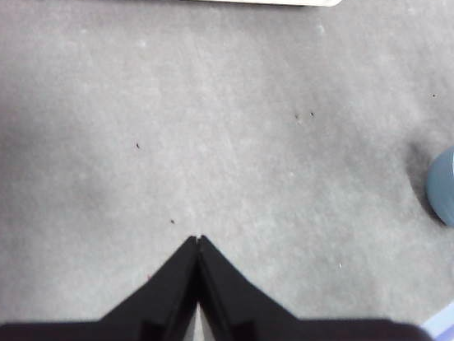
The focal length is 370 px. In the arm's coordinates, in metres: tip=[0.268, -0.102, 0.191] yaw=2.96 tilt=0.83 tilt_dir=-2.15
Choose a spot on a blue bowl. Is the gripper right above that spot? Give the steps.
Blue bowl: pixel (440, 178)
Where the gripper would land: (103, 299)
Gap right in the picture ≈ 0.373 m
Gap up in the picture ≈ 0.140 m
Picture right, in the arm's axes = (cos(yaw), sin(yaw)) = (cos(2.96), sin(2.96)) = (-0.984, 0.181)
Picture up, in the arm's axes = (-sin(yaw), cos(yaw)) = (-0.181, -0.984)
Move = gap right * picture right + gap up * picture up = 0.373 * (-0.984, 0.181) + 0.140 * (-0.181, -0.984) = (-0.392, -0.070) m
Goal = tip + move = (0.268, -0.102) + (-0.392, -0.070) = (-0.124, -0.172) m
Distance to move = sqrt((-0.392)^2 + (-0.070)^2) = 0.398 m
Lined up (within 0.02 m)? 0.398 >= 0.02, so no
